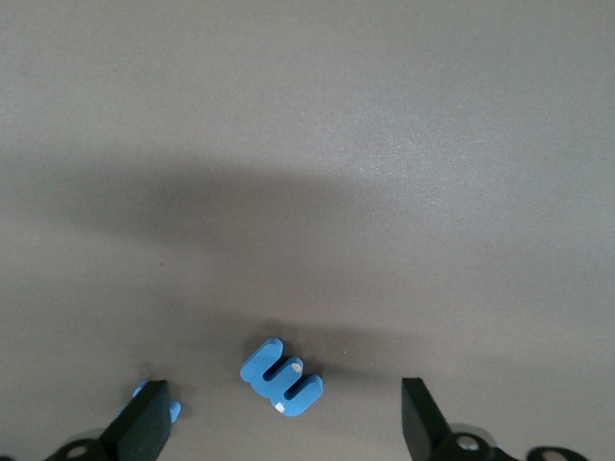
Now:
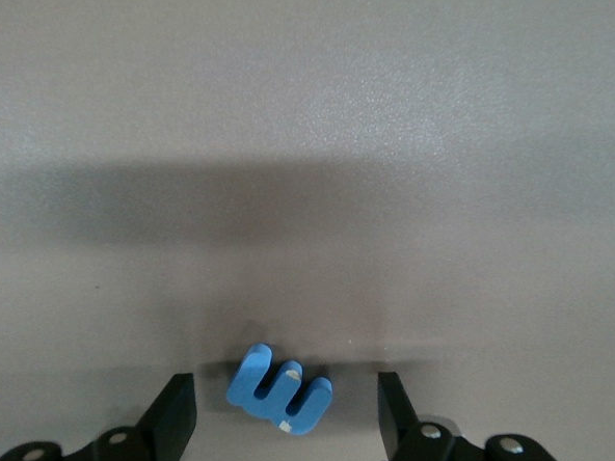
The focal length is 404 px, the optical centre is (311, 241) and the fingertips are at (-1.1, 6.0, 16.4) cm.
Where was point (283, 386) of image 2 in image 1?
[287, 375]
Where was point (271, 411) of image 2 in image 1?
[272, 392]
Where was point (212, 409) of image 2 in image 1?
[225, 380]
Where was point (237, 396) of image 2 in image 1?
[249, 374]
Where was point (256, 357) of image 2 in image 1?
[271, 347]
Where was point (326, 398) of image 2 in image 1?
[317, 392]
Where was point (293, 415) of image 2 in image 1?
[288, 400]
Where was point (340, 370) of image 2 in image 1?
[332, 373]
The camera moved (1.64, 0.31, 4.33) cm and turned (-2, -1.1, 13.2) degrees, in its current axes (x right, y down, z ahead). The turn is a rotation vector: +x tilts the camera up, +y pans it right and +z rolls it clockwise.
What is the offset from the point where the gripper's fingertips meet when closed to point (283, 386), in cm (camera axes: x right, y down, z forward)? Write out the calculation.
Same point in image 1: (287, 375)
Lens distortion: small
With the camera's turn undone = (287, 375) rotated by (2, 1.1, -13.2) degrees = (324, 361)
Shift in x = 324 - 283 = 41 px
Pixels from centre = 324 - 311 = 13 px
Depth = (focal length * move right - pixels from centre * move ahead) / shift = (404 * 1.64 - 13 * 4.33) / 41 = (662.56 - 56.29) / 41 = 606.27 / 41 = 14.8 cm
Right of the camera = (x - centre x) * depth / focal length = (283 - 311) * 14.8 / 404 = -1.0 cm
Down from the camera = (y - centre y) * depth / focal length = (386 - 241) * 14.8 / 404 = 5.3 cm
Offset = (right, down, depth) - fingertips = (-1.0, 5.3, 14.8) - (-1.1, 6.0, 16.4) = (0.1, -0.7, -1.6) cm
Would closing now pinch that exact spot? yes
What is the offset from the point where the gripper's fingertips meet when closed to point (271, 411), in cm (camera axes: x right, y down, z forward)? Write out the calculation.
Same point in image 1: (272, 392)
Lens distortion: small
With the camera's turn undone = (272, 392) rotated by (2, 1.1, -13.2) degrees = (314, 380)
Shift in x = 314 - 271 = 43 px
Pixels from centre = 314 - 311 = 3 px
Depth = (focal length * move right - pixels from centre * move ahead) / shift = (404 * 1.64 - 3 * 4.33) / 43 = (662.56 - 12.99) / 43 = 649.57 / 43 = 15.1 cm
Right of the camera = (x - centre x) * depth / focal length = (271 - 311) * 15.1 / 404 = -1.5 cm
Down from the camera = (y - centre y) * depth / focal length = (411 - 241) * 15.1 / 404 = 6.4 cm
Offset = (right, down, depth) - fingertips = (-1.5, 6.4, 15.1) - (-1.1, 6.0, 16.4) = (-0.4, 0.4, -1.3) cm
Would closing now pinch that exact spot? yes
